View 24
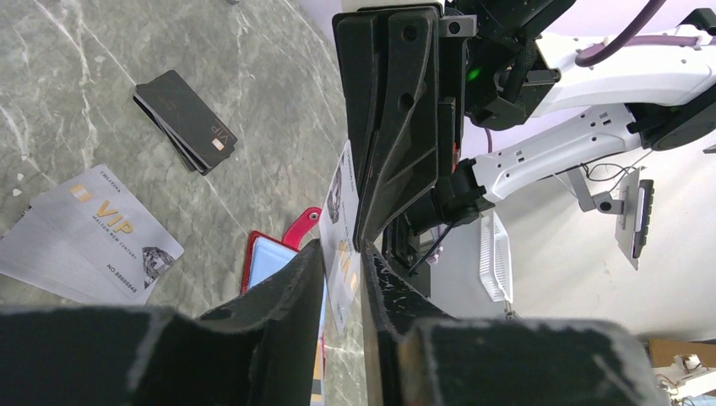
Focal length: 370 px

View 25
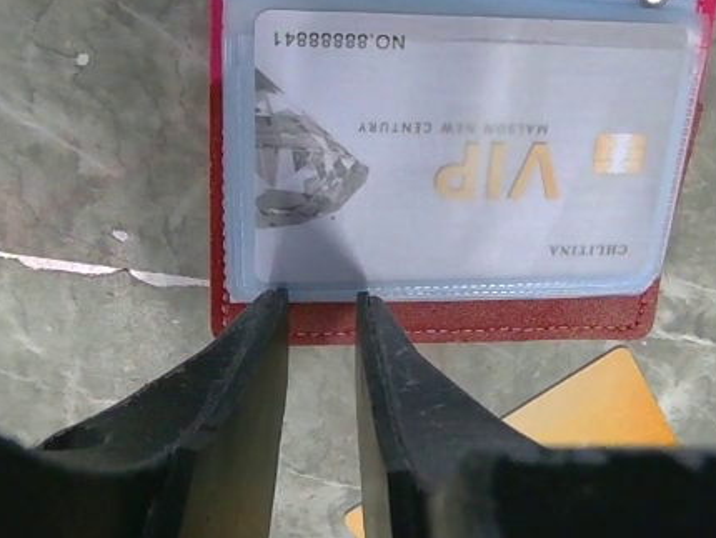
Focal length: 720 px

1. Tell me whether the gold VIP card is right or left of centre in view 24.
left
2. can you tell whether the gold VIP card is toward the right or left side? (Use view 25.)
right
